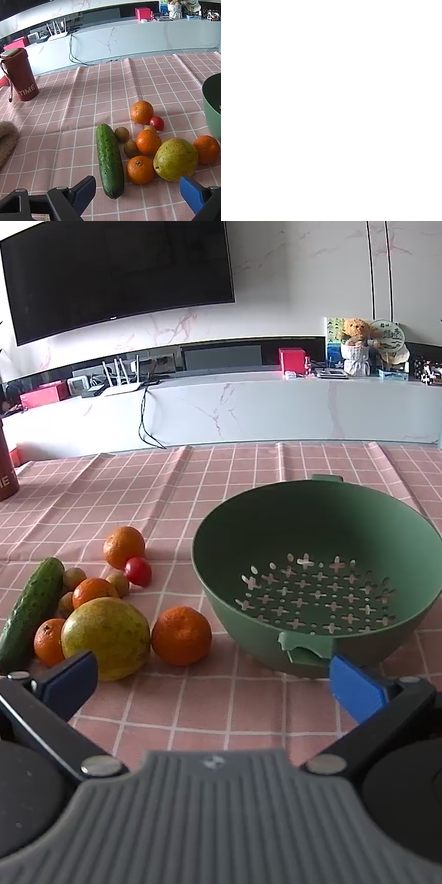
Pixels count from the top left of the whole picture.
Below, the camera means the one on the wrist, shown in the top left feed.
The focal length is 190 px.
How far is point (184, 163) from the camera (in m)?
0.243
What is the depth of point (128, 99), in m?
0.448
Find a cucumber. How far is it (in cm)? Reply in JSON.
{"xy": [109, 159], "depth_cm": 27.9}
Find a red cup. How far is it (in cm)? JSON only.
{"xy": [18, 76], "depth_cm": 44.9}
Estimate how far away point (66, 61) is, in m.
1.635
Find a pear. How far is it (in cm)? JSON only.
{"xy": [175, 159], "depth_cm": 24.2}
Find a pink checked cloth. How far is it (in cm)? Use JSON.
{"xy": [85, 107], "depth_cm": 44.3}
